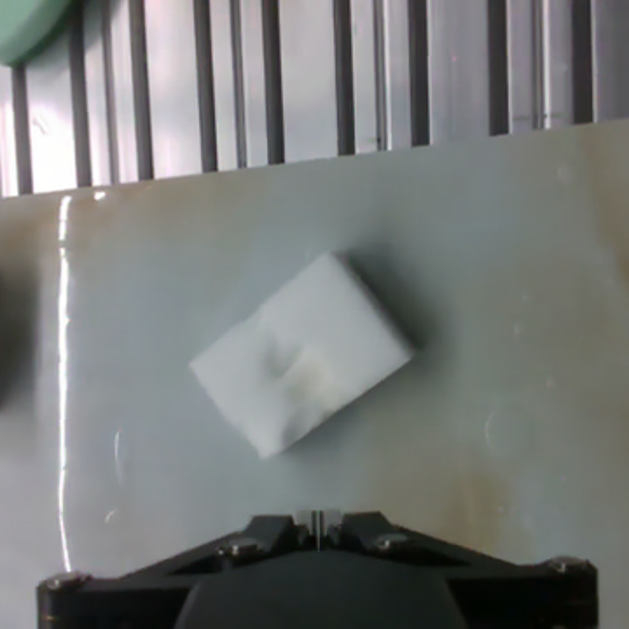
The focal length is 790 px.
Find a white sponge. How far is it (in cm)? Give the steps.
Location: (317, 346)
Opposite edges: (224, 413), (373, 302)
Span in the image = √((373 − 224)² + (413 − 302)²) = 186 px
Physical span ≈ 10.0 cm
Distance from the camera = focal length × physical span ÷ span in the image = 790 × 10.0 ÷ 186 = 42.5 cm
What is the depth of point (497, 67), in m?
0.397
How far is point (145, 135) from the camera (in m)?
0.453
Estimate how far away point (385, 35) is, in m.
0.412
